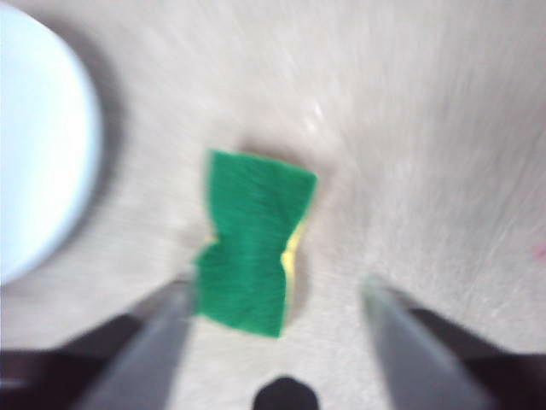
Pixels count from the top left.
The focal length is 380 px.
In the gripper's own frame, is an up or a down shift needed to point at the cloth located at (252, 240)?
down
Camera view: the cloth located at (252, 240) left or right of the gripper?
left
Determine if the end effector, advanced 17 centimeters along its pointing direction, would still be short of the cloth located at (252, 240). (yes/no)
no
